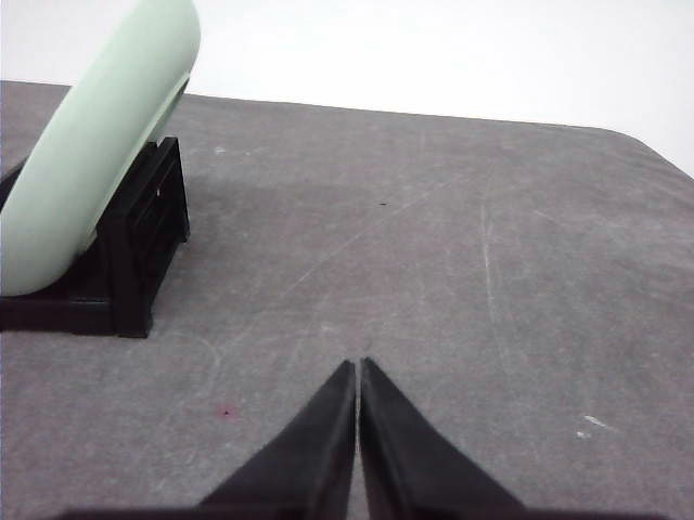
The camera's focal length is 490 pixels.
Does the point at (639, 106) sit beyond the 10 in mark from the camera? Return a boolean.
Answer:
True
Of the point at (12, 51) and the point at (453, 382), which has the smaller depth? Reply in plain English.
Answer:
Looking at the point at (12, 51) and the point at (453, 382), the camera sits closer to the point at (453, 382).
For the log: distance between the point at (12, 51) and the point at (144, 70)? (in inches) Reply in plain English.
Answer:
The actual distance between the point at (12, 51) and the point at (144, 70) is close to 23.1 in.
So how far away from us is the point at (457, 443) in this picture? (in inches) Reply in plain English.
Answer:
The camera sees the point at (457, 443) at a depth of 9.6 in.
What is the direct line distance between the point at (457, 443) and the point at (639, 106)? (in inches) Reply in plain English.
Answer:
Taking depth into account, the point at (457, 443) and the point at (639, 106) are 25.3 in apart.
